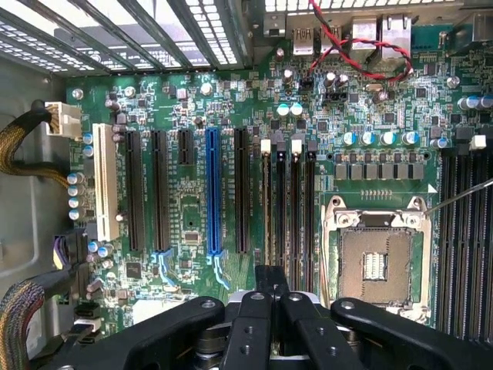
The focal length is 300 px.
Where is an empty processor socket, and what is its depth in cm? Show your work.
Position in the image: (374, 266)
Endpoints: (341, 265), (409, 267)
Apparent size = sqrt((409 - 341)^2 + (267 - 265)^2) = 68 px
Real size: about 4.8 cm
Distance = focal length * real size / apparent size = 300 * 4.8 / 68 = 21.2 cm
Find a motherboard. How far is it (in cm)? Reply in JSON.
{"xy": [192, 223], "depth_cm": 23.1}
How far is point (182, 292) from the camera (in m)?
0.24
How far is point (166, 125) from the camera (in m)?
0.23
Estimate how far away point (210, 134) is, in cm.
21.6
